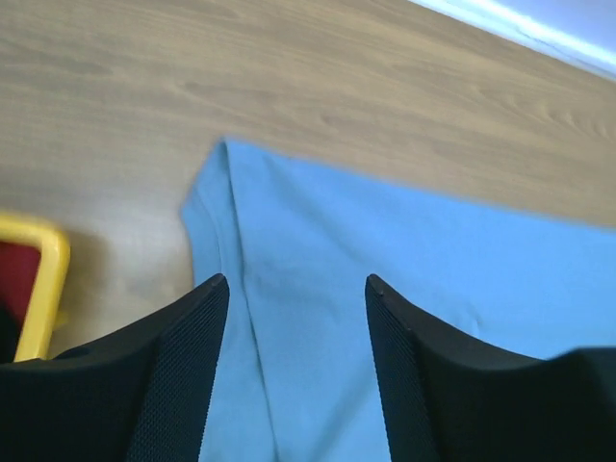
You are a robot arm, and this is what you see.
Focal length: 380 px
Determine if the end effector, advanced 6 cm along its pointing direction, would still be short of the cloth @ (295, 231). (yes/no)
Yes.
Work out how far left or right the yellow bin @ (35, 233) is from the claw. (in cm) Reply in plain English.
Should be 15.5 cm left.
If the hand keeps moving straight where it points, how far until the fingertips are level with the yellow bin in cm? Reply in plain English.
Roughly 6.0 cm.
